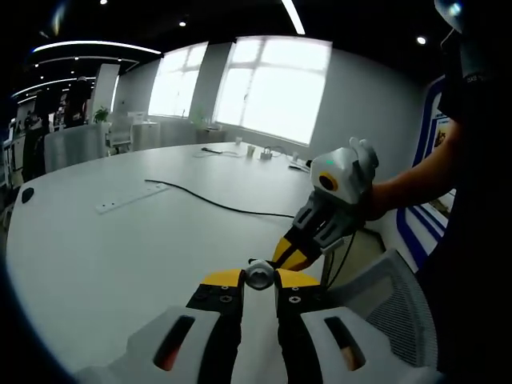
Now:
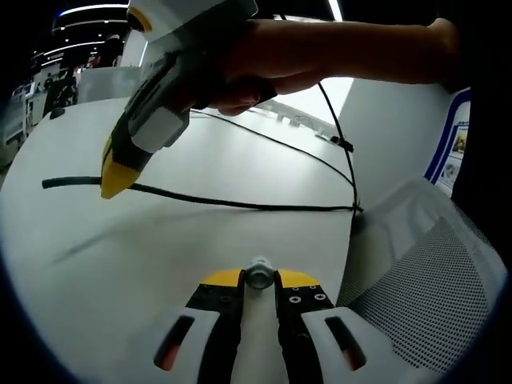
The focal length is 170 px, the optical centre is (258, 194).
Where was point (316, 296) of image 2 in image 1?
on the gripper
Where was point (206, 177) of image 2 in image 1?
[158, 311]
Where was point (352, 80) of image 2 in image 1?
[320, 93]
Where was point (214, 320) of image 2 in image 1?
on the gripper
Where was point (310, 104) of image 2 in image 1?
[281, 126]
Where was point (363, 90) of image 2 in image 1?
[333, 102]
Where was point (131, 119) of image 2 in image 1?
moved
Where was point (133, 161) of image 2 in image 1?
moved
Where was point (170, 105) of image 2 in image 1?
moved
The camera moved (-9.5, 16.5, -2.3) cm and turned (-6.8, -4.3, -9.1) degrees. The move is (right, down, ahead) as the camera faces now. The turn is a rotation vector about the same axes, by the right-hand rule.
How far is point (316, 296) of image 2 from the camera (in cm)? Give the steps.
Same point in image 1: it moves with the camera, so can't triangulate
Depth ≈ 7.1 cm
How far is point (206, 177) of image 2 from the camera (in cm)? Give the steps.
Same point in image 1: (158, 311)
Lens distortion: too large to triangulate
Depth ≈ 24.5 cm
